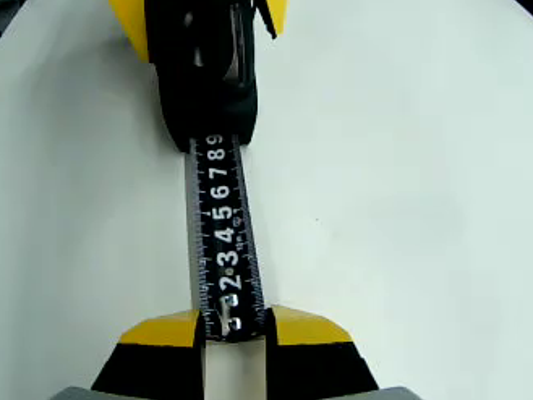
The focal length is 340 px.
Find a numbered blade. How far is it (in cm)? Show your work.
Pixel: (221, 221)
Opposite edges: (193, 242), (251, 234)
Apparent size = sqrt((251 - 193)**2 + (242 - 234)**2) = 59 px
True size ~ 2.3 cm
Distance = focal length * true size / apparent size = 340 * 2.3 / 59 = 13.3 cm
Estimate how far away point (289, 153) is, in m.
0.169
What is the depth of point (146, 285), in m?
0.133
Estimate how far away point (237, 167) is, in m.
0.152
